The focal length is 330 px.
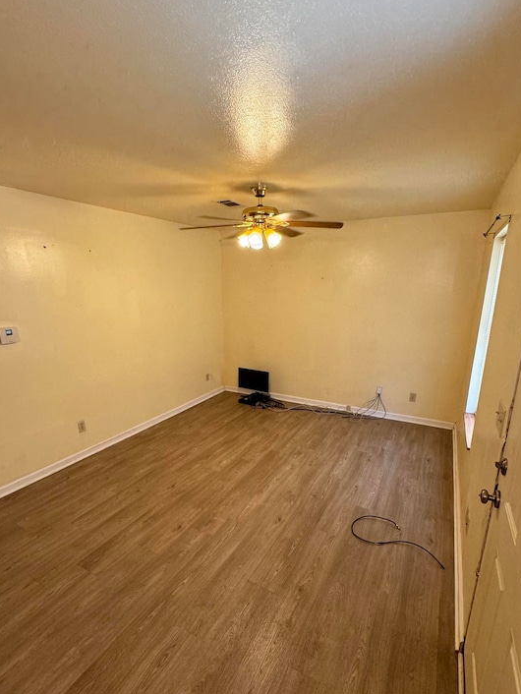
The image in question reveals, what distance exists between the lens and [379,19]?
0.99 m

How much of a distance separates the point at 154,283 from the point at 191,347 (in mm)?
1025

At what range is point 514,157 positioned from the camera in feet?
6.43

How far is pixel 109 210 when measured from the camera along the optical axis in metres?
3.35

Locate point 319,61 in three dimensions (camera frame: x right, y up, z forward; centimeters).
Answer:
(20, 93, 117)

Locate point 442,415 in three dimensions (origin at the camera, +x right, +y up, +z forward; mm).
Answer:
(2227, -854, 3885)

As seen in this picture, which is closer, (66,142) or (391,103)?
(391,103)

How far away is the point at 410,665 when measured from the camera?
137 centimetres

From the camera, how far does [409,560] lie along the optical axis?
6.48 ft

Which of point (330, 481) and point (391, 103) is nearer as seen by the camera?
point (391, 103)

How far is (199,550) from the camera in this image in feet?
6.72

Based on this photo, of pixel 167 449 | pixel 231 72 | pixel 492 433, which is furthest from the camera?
pixel 167 449

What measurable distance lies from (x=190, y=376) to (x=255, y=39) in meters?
3.89

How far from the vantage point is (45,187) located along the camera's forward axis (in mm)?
2639

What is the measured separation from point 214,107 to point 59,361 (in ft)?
8.31

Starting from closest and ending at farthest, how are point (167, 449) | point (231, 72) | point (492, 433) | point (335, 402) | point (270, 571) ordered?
1. point (231, 72)
2. point (492, 433)
3. point (270, 571)
4. point (167, 449)
5. point (335, 402)

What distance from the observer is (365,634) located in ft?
4.97

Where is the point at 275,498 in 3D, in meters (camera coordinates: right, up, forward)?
(0.13, -1.26, 2.57)

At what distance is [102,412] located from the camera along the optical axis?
3417mm

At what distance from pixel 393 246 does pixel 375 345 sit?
118cm

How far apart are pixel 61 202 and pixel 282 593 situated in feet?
11.3

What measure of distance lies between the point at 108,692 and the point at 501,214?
3.51 m

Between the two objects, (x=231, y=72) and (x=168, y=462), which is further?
(x=168, y=462)
